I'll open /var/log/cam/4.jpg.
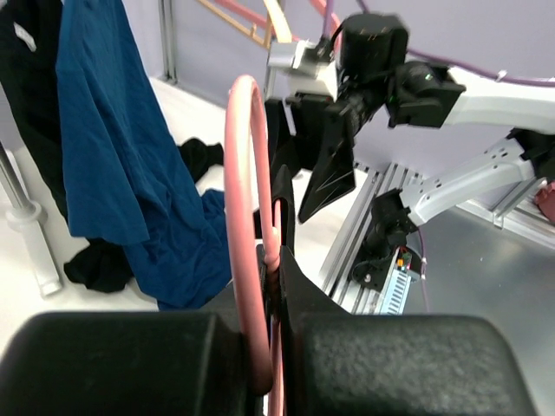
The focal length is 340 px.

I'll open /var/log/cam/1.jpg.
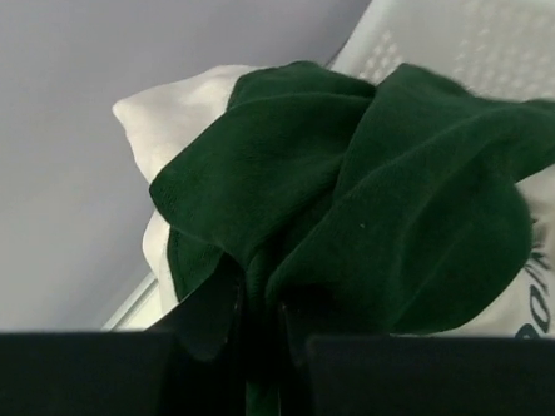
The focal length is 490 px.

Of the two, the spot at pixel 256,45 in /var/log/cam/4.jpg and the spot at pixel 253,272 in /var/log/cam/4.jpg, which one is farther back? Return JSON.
{"result": "spot at pixel 256,45 in /var/log/cam/4.jpg"}
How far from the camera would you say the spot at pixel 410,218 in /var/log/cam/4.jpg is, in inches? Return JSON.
{"result_in": 23.0}
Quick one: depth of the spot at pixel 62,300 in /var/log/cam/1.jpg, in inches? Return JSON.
{"result_in": 15.6}
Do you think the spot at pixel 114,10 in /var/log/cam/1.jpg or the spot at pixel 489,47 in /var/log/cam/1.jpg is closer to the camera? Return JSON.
{"result": "spot at pixel 114,10 in /var/log/cam/1.jpg"}
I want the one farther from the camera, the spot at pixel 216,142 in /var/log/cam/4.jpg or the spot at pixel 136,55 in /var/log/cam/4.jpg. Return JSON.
{"result": "spot at pixel 216,142 in /var/log/cam/4.jpg"}
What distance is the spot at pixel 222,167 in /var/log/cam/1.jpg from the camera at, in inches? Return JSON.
{"result_in": 4.7}
